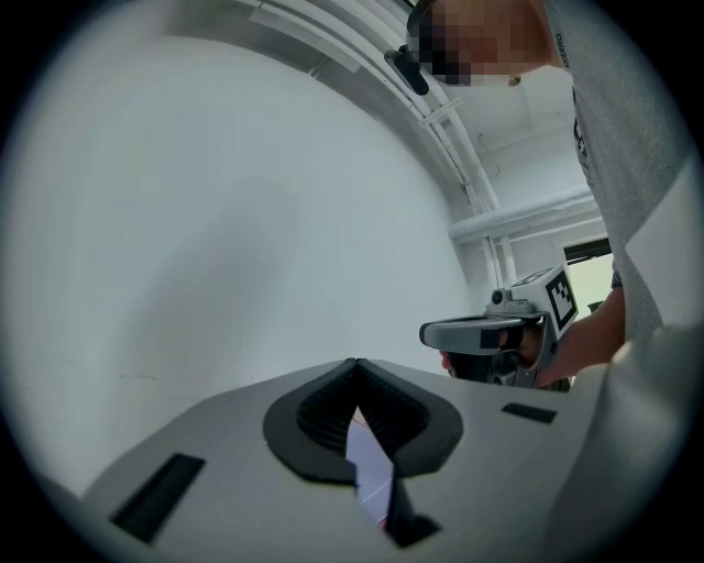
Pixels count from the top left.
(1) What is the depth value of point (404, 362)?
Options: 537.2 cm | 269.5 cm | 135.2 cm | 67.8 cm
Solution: 67.8 cm
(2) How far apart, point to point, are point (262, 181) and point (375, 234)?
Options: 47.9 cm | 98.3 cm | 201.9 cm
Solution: 47.9 cm
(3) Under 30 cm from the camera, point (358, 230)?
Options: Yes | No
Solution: No
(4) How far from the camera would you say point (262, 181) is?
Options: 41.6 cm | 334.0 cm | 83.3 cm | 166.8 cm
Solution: 41.6 cm
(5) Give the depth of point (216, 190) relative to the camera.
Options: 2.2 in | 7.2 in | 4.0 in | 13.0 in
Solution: 13.0 in
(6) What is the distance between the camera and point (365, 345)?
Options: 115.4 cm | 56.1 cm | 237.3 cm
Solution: 56.1 cm
